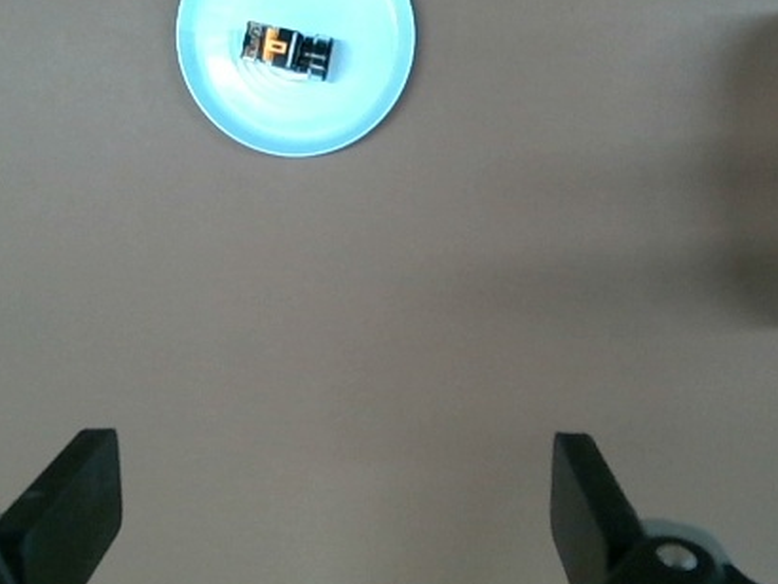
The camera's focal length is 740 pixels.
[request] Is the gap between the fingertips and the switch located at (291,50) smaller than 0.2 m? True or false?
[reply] False.
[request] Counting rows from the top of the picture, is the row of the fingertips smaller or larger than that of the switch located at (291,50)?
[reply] Larger.
